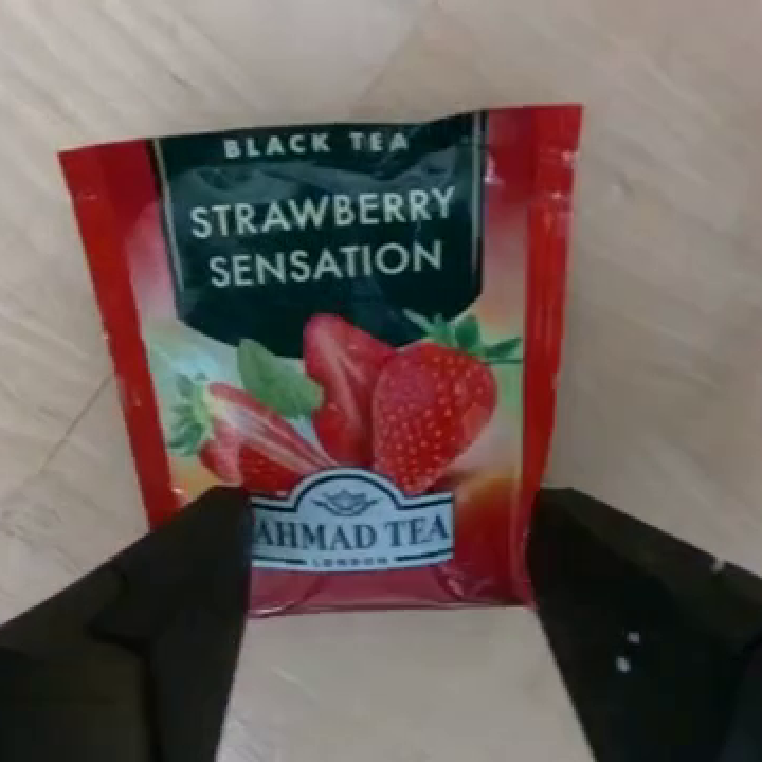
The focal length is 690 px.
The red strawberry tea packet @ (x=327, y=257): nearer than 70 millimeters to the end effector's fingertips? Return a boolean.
true

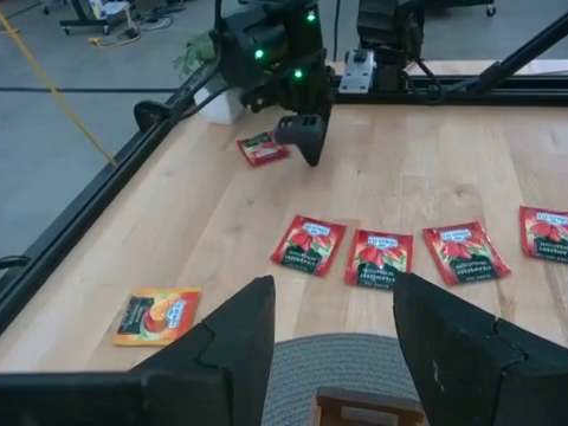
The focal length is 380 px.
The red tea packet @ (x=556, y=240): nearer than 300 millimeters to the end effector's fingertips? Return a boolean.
false

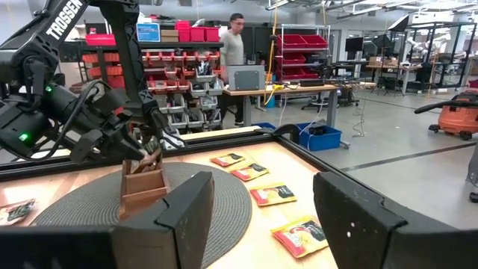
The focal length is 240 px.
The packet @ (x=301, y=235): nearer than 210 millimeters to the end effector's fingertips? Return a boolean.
false

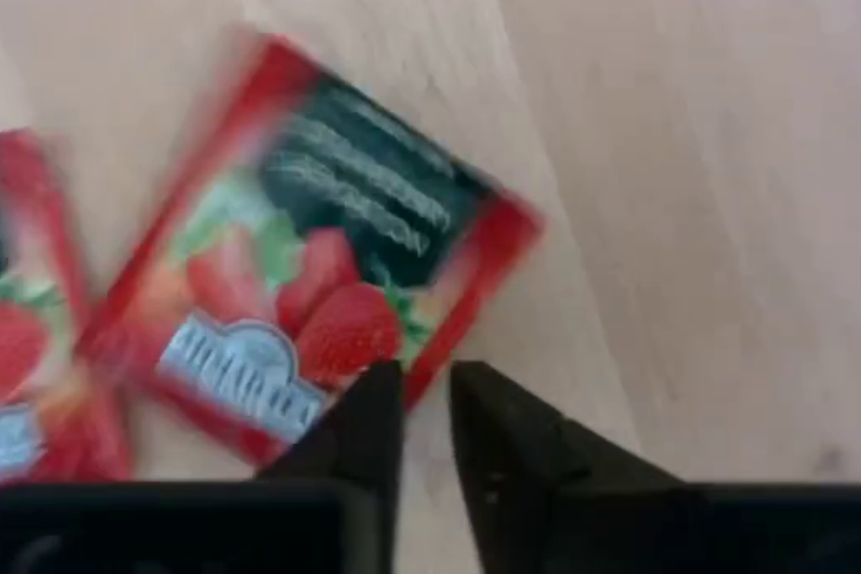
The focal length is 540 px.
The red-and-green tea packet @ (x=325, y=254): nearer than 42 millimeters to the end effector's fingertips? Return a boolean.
true

